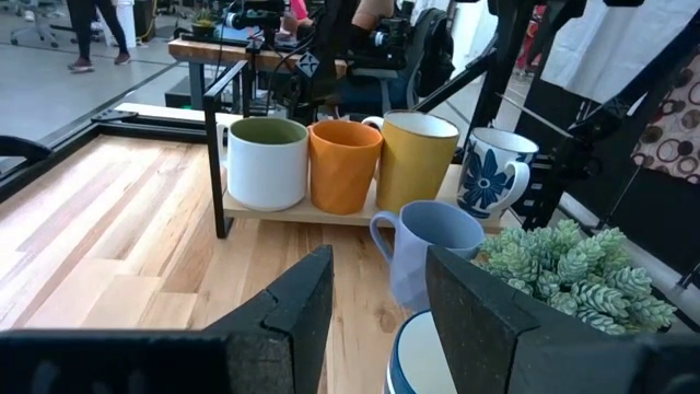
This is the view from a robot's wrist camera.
Give the true size of the orange mug seen at x=348, y=159 along its longest axis. Give it in inches. Reply in plain English. -> That's around 4.8 inches.
Do you know how wide the orange mug seen at x=348, y=159 is? Give it in inches. Reply in plain English. -> Best guess: 3.0 inches.
between the blue flower seen at x=485, y=181 and the white mug seen at x=266, y=159 which is further from camera
Reply in plain English. -> The blue flower is the more distant one.
